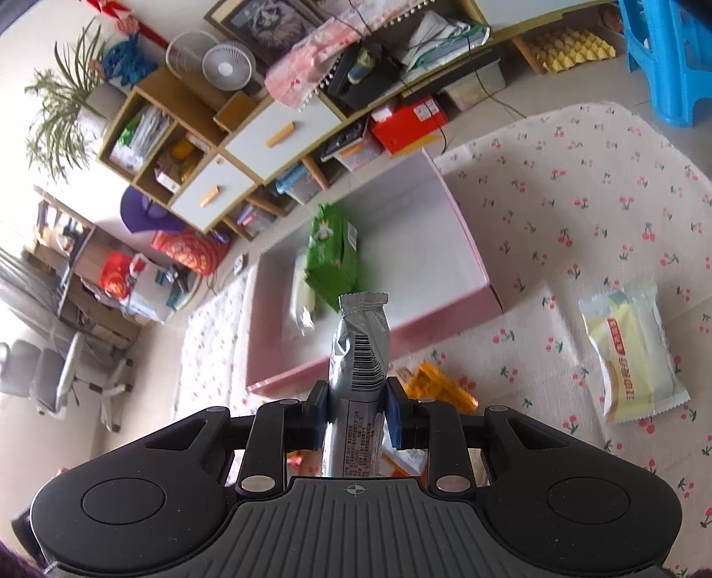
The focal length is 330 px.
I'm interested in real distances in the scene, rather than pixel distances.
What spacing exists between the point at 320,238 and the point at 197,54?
1089 mm

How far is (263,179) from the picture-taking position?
1094mm

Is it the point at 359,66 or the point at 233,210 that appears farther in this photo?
the point at 233,210

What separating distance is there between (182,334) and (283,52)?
4.496 feet

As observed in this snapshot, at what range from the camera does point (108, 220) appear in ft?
4.866

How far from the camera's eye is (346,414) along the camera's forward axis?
114 millimetres

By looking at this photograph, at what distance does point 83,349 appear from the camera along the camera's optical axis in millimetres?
1927

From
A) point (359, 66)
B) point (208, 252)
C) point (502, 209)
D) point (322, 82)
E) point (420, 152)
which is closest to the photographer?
point (502, 209)

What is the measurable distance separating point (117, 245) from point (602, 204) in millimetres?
2231

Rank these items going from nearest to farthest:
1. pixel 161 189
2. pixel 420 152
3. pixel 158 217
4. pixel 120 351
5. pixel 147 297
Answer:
1. pixel 420 152
2. pixel 161 189
3. pixel 158 217
4. pixel 147 297
5. pixel 120 351

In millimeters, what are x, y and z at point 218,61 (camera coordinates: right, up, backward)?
(-448, 796, -788)

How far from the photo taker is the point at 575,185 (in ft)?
0.785

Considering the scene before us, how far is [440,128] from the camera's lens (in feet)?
3.015

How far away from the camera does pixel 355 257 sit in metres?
0.354

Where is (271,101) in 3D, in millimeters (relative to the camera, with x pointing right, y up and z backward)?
(-260, 624, -845)

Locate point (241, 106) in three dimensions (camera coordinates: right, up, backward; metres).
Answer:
(-0.370, 0.644, -0.879)

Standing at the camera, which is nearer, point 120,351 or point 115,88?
point 115,88

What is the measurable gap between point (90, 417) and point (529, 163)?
9.044 ft

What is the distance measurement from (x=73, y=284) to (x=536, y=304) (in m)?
2.515

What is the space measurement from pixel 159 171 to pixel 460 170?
120.1cm

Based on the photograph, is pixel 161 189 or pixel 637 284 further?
pixel 161 189

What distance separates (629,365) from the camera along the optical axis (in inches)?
5.98

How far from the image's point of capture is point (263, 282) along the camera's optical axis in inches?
15.93
